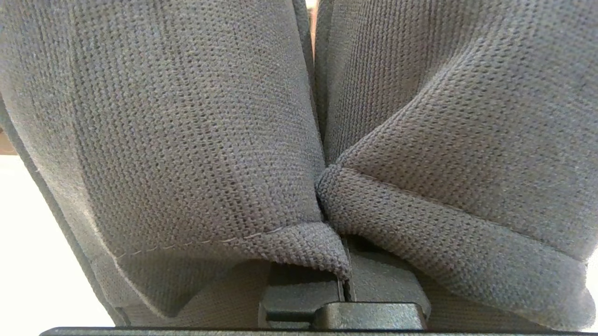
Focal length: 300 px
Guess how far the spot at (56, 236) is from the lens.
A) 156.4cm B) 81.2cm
B
